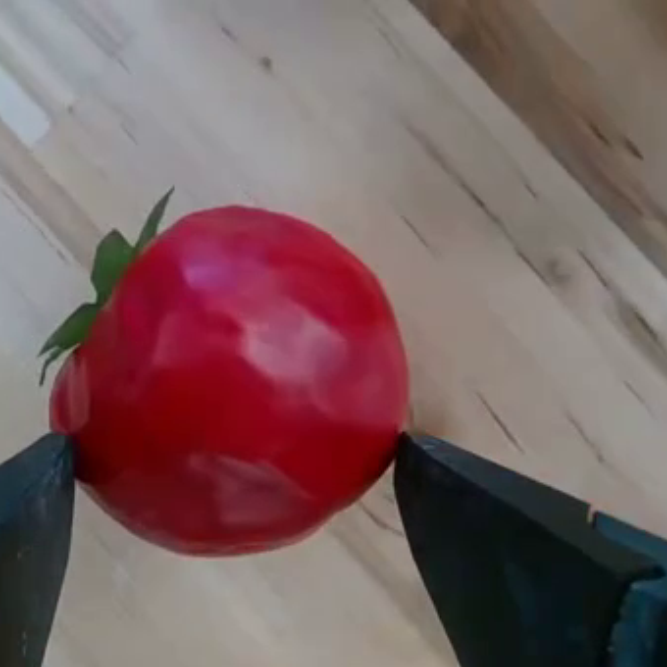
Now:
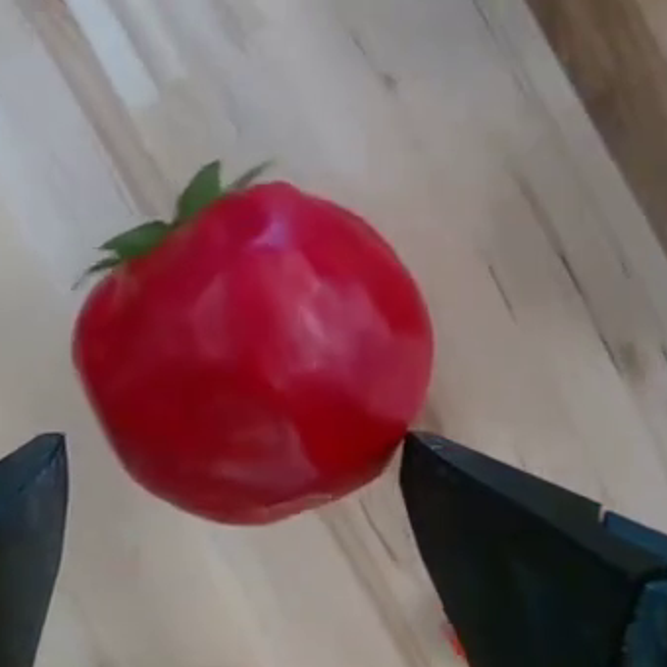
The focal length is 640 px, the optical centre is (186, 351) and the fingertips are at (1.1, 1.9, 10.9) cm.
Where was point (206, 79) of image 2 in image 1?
[93, 97]
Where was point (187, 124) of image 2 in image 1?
[84, 145]
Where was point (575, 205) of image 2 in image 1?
[471, 142]
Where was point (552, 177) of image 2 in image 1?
[443, 121]
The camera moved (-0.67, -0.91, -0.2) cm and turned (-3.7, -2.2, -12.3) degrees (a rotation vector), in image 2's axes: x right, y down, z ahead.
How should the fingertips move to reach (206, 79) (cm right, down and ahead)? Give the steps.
Match in image 1: (93, 97)
Lens distortion: small
Without the rotation = (93, 97) rotated by (3.7, 2.2, 12.3) degrees = (178, 37)
Parallax in y = 37 - 79 = -42 px
Pixels from centre = 37 - 351 = -314 px
Depth = (focal length * move down - pixels from centre * move ahead) / parallax = (640 * (-0.91) - (-314) * (-0.2)) / (-42) = (-582.4 - 62.8) / (-42) = -645.2 / (-42) = 15.4 cm
Right of the camera = (x - centre x) * depth / focal length = (206 - 186) * 15.4 / 640 = 0.5 cm
Down from the camera = (y - centre y) * depth / focal length = (79 - 351) * 15.4 / 640 = -6.5 cm
From the fingertips = (right, down, depth) - fingertips = (0.5, -6.5, 15.4) - (1.1, 1.9, 10.9) = (-0.6, -8.4, 4.5) cm
Between the fingers? no
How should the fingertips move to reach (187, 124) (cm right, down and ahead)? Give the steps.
Match in image 1: (84, 145)
Lens distortion: small
Without the rotation = (84, 145) rotated by (3.7, 2.2, 12.3) degrees = (158, 85)
Parallax in y = 85 - 124 = -39 px
Pixels from centre = 85 - 351 = -266 px
Depth = (focal length * move down - pixels from centre * move ahead) / parallax = (640 * (-0.91) - (-266) * (-0.2)) / (-39) = (-582.4 - 53.2) / (-39) = -635.6 / (-39) = 16.3 cm
Right of the camera = (x - centre x) * depth / focal length = (187 - 186) * 16.3 / 640 = 0.0 cm
Down from the camera = (y - centre y) * depth / focal length = (124 - 351) * 16.3 / 640 = -5.8 cm
From the fingertips = (right, down, depth) - fingertips = (0.0, -5.8, 16.3) - (1.1, 1.9, 10.9) = (-1.1, -7.7, 5.4) cm
Between the fingers? no
